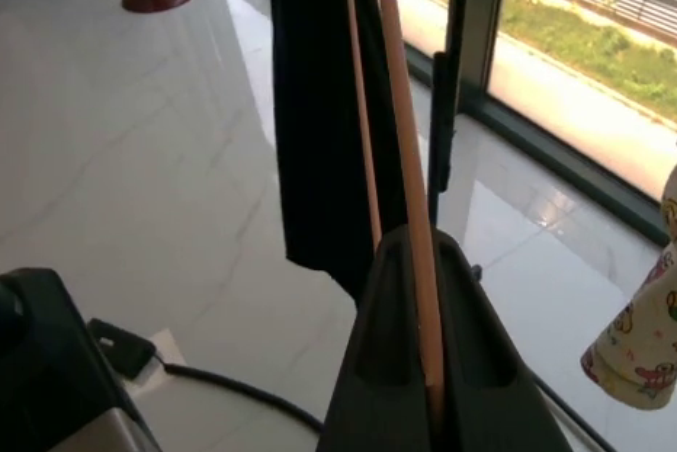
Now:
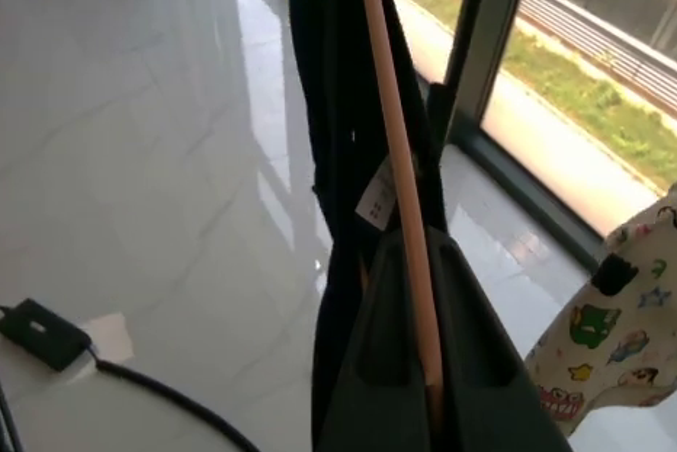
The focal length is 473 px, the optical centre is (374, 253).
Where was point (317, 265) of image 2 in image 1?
hidden
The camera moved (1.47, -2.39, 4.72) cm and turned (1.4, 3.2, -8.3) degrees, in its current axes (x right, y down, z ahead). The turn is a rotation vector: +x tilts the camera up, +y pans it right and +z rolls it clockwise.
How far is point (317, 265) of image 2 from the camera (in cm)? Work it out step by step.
Same point in image 1: hidden, so can't triangulate
Depth ≈ 111.5 cm
